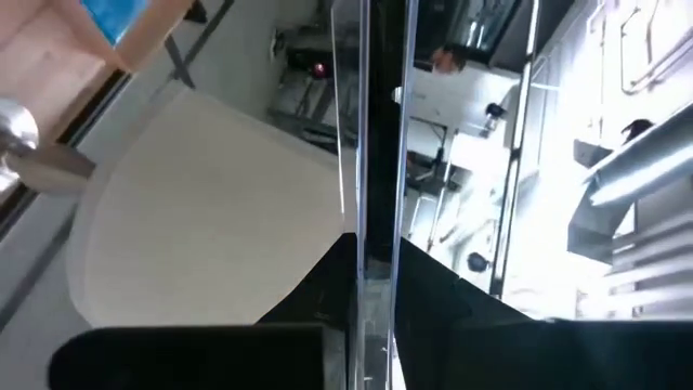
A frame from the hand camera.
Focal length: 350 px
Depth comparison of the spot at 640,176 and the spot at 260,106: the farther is the spot at 260,106.
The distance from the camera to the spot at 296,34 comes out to 3.68 m.
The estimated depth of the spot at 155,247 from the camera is 0.27 m.
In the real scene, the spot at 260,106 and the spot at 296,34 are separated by 0.95 m, point to point.
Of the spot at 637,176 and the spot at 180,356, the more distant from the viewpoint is the spot at 637,176.
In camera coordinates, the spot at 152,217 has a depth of 0.27 m.
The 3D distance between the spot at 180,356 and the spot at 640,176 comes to 2.69 m.
